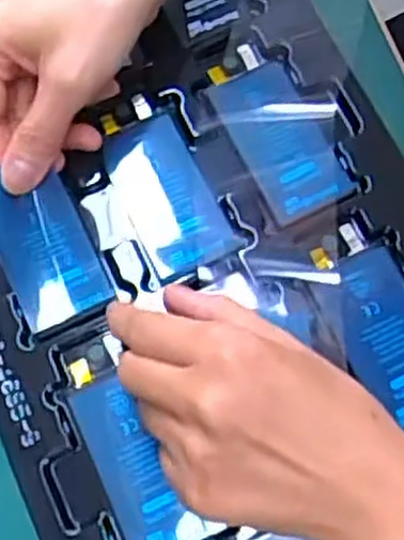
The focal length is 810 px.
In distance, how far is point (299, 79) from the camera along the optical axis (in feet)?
1.341

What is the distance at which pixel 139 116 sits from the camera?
412 mm

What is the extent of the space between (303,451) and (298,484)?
1.2 centimetres

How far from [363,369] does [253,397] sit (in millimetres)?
88

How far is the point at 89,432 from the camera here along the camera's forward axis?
14.94 inches

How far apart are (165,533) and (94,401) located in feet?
0.211

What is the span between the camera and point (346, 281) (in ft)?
1.276

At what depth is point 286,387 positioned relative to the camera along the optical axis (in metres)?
0.321

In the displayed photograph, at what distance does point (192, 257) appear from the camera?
15.40 inches

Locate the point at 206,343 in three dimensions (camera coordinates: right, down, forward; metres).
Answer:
(0.002, 0.028, 0.314)

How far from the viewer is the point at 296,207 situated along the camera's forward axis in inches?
15.66

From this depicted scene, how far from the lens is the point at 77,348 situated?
38.5cm

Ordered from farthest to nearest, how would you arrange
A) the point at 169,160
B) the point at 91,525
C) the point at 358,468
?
the point at 169,160
the point at 91,525
the point at 358,468

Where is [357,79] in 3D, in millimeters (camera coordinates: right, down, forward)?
(76, -94, 393)

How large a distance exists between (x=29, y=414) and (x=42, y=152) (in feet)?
0.388

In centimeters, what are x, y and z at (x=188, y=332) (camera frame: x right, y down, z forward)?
(-0.5, 2.3, 31.8)

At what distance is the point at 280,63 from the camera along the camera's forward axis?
41.2 cm

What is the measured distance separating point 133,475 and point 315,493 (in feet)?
0.303

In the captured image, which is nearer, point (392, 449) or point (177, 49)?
point (392, 449)

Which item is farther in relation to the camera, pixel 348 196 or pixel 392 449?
pixel 348 196

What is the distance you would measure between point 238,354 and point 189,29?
0.621ft

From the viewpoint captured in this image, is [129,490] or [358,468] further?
[129,490]

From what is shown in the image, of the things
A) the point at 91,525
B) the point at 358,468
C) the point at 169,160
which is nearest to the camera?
the point at 358,468
